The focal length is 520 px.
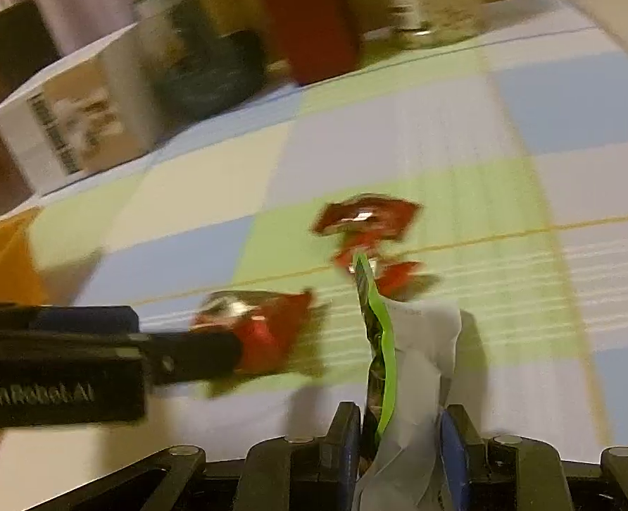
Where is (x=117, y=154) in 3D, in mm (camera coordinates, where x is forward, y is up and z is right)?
(565, 116, -226)

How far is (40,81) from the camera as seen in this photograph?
533 millimetres

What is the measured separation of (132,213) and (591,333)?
385mm

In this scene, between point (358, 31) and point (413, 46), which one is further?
point (358, 31)

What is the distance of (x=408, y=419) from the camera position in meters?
0.128

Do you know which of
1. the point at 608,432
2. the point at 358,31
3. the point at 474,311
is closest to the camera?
the point at 608,432

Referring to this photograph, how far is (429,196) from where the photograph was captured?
11.36 inches

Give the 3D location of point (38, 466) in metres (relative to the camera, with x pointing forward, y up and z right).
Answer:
(0.243, -0.110, -0.156)

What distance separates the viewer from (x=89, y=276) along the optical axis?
38.8 cm

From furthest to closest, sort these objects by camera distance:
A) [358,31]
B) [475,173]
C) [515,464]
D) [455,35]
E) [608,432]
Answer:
[358,31], [455,35], [475,173], [608,432], [515,464]

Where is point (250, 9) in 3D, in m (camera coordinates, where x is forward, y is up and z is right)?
(0.547, 0.276, -0.079)

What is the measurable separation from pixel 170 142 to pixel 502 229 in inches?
16.53

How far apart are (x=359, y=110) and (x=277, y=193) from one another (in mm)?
115

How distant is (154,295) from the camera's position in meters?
0.322

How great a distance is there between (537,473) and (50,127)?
61.9 cm

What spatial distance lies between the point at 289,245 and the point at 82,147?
0.386 m

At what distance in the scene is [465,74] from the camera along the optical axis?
407mm

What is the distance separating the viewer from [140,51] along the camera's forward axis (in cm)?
56.4

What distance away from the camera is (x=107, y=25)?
1.464 meters

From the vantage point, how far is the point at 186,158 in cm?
49.2

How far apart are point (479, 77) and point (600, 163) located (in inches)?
6.74

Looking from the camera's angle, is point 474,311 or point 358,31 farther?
point 358,31

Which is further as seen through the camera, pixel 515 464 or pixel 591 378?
pixel 591 378
